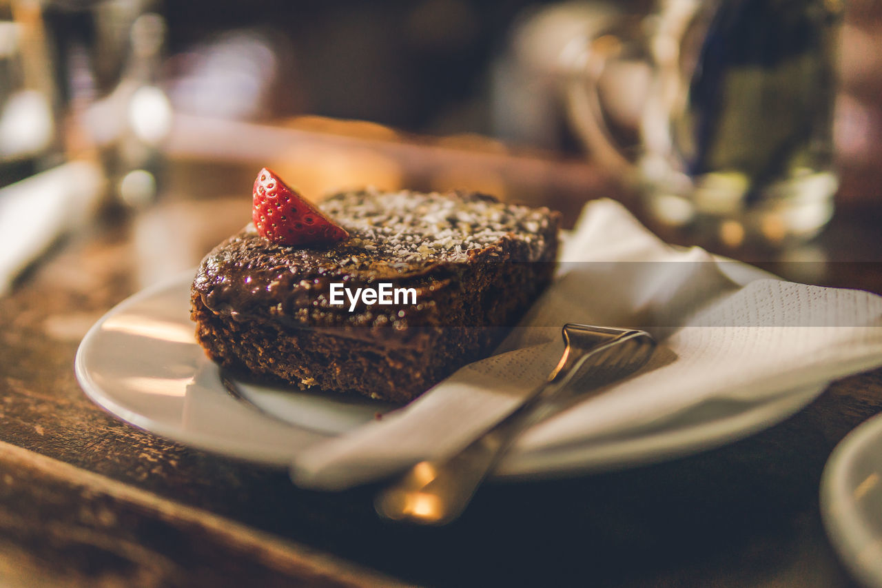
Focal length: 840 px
Q1. How wide is the cake, for grasping purposes?
[A] 61mm
[B] 33mm
A1. A

Q2. between the fork and the cake which is further from camera
[A] the fork
[B] the cake
A2. B

Q3. How much is the distance from the fork at pixel <485, 450> to the white ceramic plate at pixel <287, 418>?
[A] 124mm
[B] 245mm
[C] 63mm
A3. C

Q4. The white ceramic plate at pixel <287, 418>: how long?
[A] 181mm
[B] 367mm
A4. A

